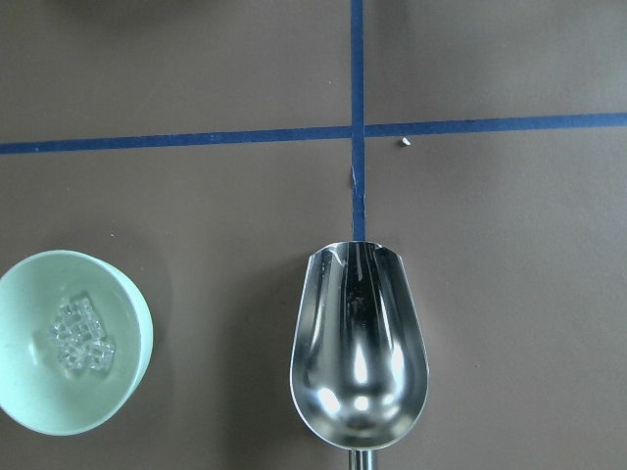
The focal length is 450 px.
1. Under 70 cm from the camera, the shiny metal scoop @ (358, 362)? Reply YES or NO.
YES
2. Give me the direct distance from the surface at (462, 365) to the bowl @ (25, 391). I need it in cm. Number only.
34.7
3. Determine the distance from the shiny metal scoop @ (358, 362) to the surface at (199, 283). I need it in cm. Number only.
14.8
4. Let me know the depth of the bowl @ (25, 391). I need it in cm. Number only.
36.2
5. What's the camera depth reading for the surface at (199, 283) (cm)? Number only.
38.1
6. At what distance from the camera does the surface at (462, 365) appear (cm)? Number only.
34.9
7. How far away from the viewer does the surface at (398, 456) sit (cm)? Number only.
35.1
